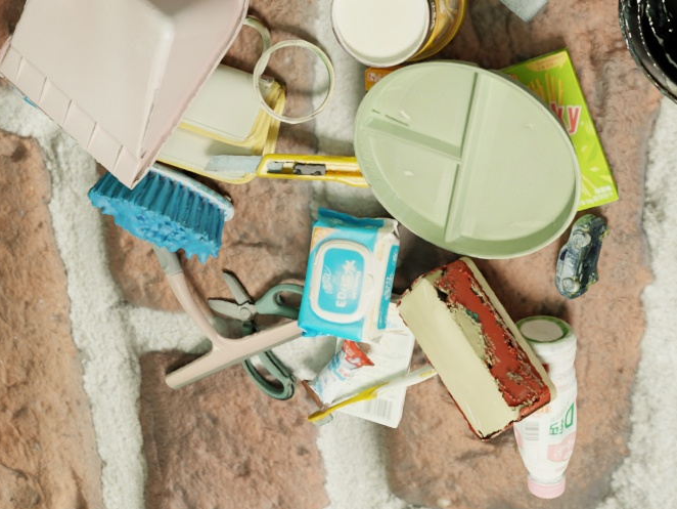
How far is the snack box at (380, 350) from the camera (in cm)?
105.8
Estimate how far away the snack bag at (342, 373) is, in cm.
105.0
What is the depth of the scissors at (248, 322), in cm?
109.7
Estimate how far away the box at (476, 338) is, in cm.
94.6
